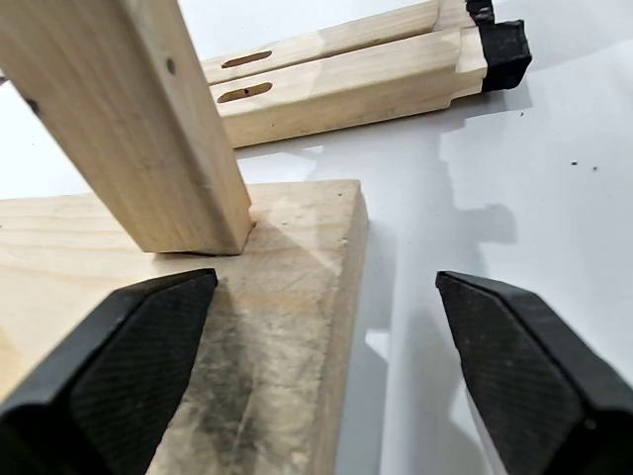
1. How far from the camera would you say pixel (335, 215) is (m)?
That's 0.100m.
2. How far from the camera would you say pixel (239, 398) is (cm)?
I'd estimate 7.4cm.
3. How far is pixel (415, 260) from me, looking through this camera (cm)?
I'd say 11.9cm.
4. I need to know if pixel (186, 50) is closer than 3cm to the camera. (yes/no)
no
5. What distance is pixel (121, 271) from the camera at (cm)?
Around 11.1cm.
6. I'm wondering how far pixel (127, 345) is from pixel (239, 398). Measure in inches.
Roughly 1.2in in a straight line.
